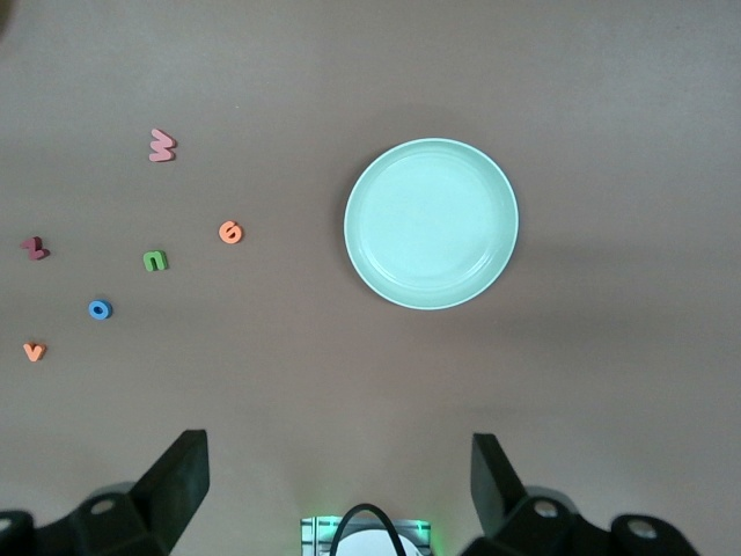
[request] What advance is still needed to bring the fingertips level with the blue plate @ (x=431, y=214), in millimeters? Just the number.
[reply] 377
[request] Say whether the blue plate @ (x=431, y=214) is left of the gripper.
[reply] no
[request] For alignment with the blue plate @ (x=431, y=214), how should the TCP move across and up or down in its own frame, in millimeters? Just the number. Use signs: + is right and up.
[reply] 82, 93
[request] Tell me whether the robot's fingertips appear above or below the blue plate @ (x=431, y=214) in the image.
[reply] below
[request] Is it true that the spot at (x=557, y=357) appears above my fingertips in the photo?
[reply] yes
